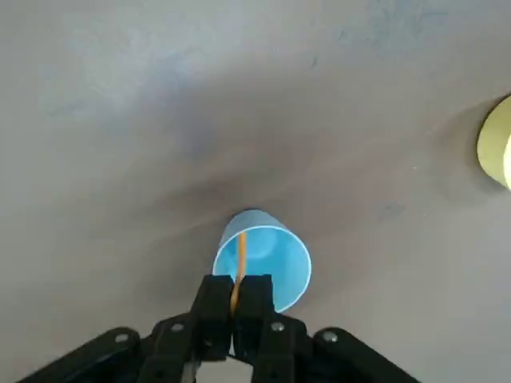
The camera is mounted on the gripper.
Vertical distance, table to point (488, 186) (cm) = 0
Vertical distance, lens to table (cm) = 28
